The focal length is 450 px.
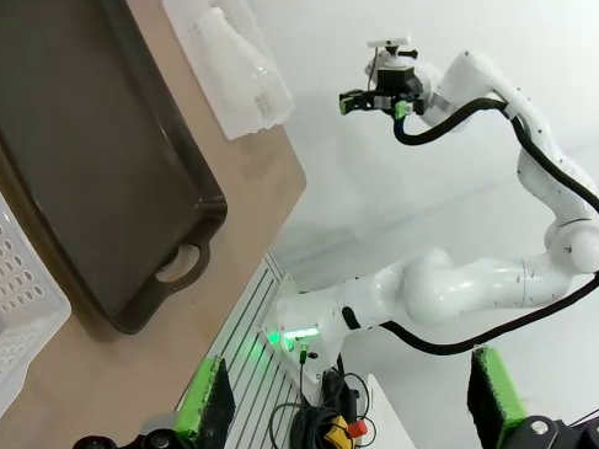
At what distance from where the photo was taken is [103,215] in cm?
41.3

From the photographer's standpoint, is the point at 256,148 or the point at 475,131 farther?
the point at 475,131

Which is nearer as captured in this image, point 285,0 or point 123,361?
point 123,361

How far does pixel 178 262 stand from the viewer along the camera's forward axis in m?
0.498

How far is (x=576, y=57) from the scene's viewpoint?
126.2 centimetres

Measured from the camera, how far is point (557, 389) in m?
1.807

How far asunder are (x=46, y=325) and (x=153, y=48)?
1.597 ft

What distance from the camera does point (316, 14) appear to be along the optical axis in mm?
1426

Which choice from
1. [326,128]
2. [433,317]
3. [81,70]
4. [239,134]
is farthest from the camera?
[326,128]

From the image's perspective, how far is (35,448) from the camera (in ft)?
0.830

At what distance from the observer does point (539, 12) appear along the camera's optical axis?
4.047 ft

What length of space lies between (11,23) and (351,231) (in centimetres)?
155.1

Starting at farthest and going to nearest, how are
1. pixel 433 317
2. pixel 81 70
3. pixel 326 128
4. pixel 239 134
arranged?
pixel 326 128
pixel 433 317
pixel 239 134
pixel 81 70

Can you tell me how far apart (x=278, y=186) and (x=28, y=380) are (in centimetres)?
65.0

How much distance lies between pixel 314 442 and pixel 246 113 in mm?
679

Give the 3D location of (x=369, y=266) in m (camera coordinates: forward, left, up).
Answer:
(1.840, -0.291, -0.174)

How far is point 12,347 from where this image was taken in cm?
23.5

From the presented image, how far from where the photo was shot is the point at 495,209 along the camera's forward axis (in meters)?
1.625

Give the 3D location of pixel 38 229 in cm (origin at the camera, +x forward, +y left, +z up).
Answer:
(33.3, 22.0, -0.4)

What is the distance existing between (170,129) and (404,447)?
1.220 meters

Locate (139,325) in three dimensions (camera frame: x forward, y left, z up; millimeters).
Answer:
(375, 143, -89)

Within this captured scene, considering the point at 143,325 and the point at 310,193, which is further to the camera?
the point at 310,193

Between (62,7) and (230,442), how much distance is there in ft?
2.221
